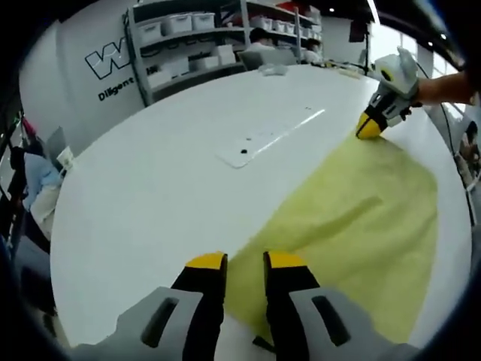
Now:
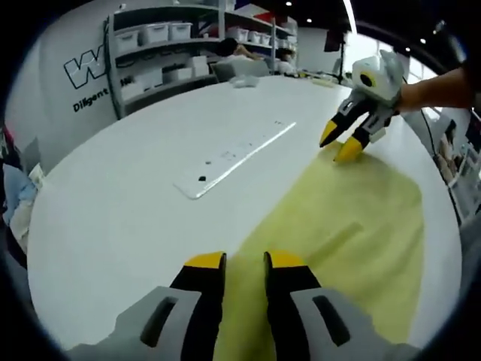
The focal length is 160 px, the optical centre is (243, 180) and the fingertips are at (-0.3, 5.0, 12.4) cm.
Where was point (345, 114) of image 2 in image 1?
[374, 106]
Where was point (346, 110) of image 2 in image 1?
[375, 102]
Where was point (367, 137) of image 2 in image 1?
[385, 121]
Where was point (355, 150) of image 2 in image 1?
[373, 130]
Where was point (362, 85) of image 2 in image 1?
[384, 79]
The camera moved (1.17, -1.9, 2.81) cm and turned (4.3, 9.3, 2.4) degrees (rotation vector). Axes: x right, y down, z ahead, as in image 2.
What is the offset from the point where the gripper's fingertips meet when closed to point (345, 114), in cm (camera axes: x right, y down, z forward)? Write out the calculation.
Match in image 1: (374, 106)
Lens distortion: too large to triangulate
Estimated depth: about 20.0 cm
Right of the camera: about 16.1 cm
Down from the camera: about -10.3 cm
From the fingertips = (right, down, depth) - fingertips = (16.1, -10.3, 20.0) - (-0.3, 5.0, 12.4) = (16.4, -15.3, 7.6) cm
Between the fingers? no
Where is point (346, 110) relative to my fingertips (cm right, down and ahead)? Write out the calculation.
Match in image 1: (375, 102)
Lens distortion: too large to triangulate
Estimated depth: about 20.1 cm
Right of the camera: about 16.6 cm
Down from the camera: about -11.3 cm
From the fingertips = (right, down, depth) - fingertips = (16.6, -11.3, 20.1) - (-0.3, 5.0, 12.4) = (16.9, -16.3, 7.7) cm
Between the fingers? no
